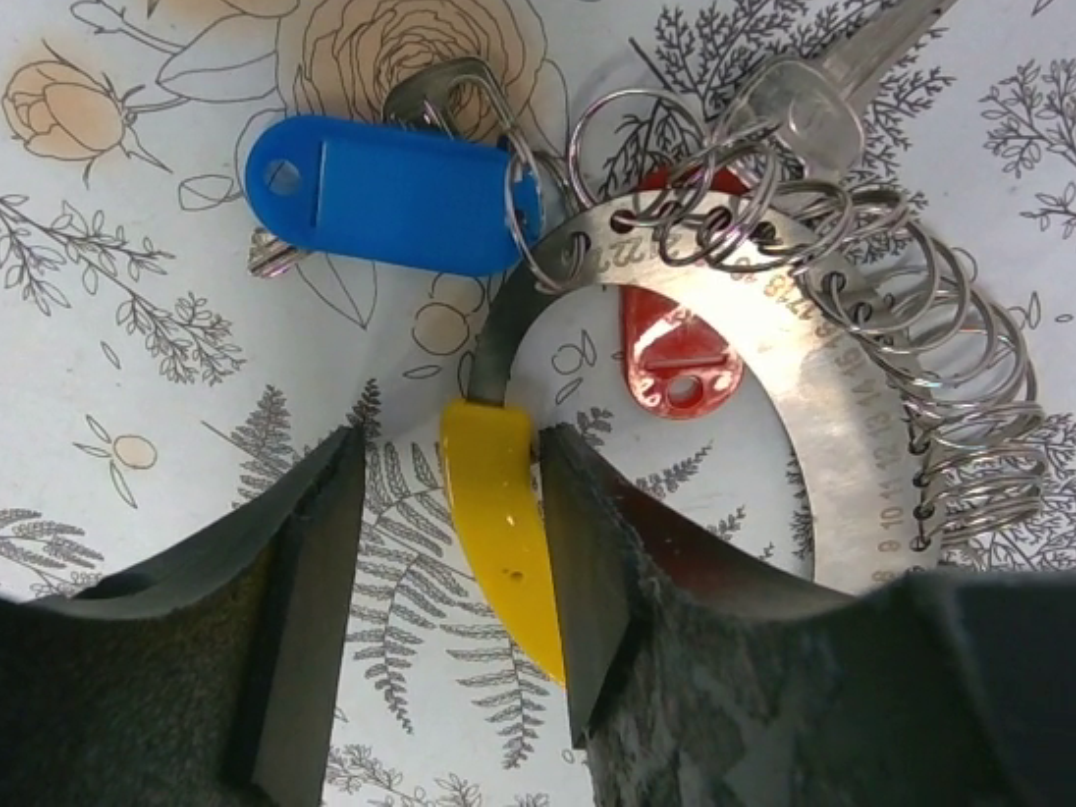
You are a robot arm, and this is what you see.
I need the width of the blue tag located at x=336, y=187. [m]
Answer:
0.021
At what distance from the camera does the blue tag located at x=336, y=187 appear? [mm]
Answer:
123
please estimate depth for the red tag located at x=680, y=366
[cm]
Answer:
14.3
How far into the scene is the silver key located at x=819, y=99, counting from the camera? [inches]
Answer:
4.8
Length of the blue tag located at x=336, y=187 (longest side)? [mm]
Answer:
42
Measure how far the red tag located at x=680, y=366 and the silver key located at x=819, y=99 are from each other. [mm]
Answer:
51
